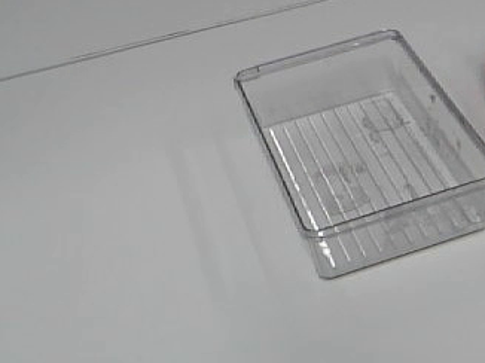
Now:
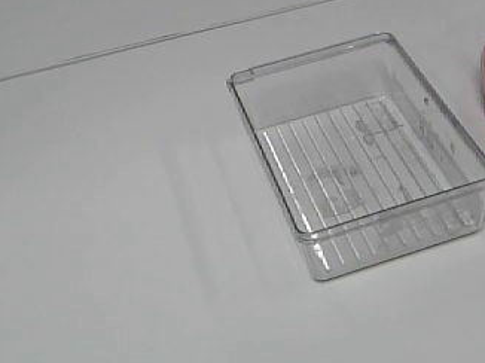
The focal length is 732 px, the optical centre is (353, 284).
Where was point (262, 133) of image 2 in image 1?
[268, 130]
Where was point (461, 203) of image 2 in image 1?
[468, 200]
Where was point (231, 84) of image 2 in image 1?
[237, 81]
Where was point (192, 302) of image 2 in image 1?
[198, 300]
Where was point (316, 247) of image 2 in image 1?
[322, 245]
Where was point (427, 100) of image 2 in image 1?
[434, 97]
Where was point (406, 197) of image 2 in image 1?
[413, 194]
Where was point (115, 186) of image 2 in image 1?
[121, 184]
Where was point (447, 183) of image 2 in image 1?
[453, 180]
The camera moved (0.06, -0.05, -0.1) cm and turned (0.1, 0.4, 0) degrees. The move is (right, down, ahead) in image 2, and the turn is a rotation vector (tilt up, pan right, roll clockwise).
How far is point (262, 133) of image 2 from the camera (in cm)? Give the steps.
In image 1: (268, 130)
Lens distortion: small
Corrected for the turn = (268, 130) rotated by (-0.1, -0.4, 0) degrees = (263, 131)
Shift in y = 131 - 133 = -2 px, too small to triangulate
Depth by eye ~ 58.3 cm
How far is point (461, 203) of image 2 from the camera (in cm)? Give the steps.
In image 1: (468, 200)
Lens distortion: small
Corrected for the turn = (468, 200) rotated by (-0.1, -0.4, 0) degrees = (463, 201)
Shift in x = 463 - 461 = 2 px, too small to triangulate
Depth by eye ~ 46.9 cm
